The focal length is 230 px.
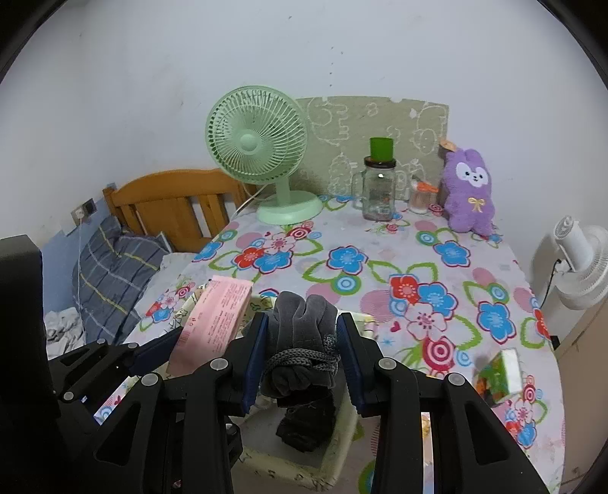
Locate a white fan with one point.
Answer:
(578, 266)

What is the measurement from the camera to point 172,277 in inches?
22.83

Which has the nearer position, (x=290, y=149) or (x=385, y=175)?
(x=290, y=149)

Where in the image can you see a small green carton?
(502, 374)

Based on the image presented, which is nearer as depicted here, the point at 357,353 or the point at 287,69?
the point at 357,353

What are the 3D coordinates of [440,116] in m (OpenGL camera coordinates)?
(0.352, 0.363, -0.431)

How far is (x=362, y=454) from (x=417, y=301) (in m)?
0.23

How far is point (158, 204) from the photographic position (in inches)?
33.60

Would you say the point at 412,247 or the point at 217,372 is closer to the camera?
the point at 217,372

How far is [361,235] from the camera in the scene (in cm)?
48.3

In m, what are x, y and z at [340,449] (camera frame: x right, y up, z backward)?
(0.025, -0.124, -0.114)

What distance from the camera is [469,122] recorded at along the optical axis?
40.8cm

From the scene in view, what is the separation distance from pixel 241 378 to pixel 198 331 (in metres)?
0.09

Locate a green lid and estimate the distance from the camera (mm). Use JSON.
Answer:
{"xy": [382, 149], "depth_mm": 431}

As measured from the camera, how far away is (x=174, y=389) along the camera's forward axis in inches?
2.55

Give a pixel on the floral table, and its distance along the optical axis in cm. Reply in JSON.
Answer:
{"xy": [380, 266], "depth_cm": 39.8}

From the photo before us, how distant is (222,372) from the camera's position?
73 millimetres

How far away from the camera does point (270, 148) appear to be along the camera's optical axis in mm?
406

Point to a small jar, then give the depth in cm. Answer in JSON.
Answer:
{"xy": [420, 196], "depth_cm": 50.6}

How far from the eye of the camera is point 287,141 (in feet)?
1.31

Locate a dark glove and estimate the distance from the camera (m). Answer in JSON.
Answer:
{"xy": [306, 426], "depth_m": 0.177}

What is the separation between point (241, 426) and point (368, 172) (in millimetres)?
499

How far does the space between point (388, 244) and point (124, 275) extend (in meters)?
0.94
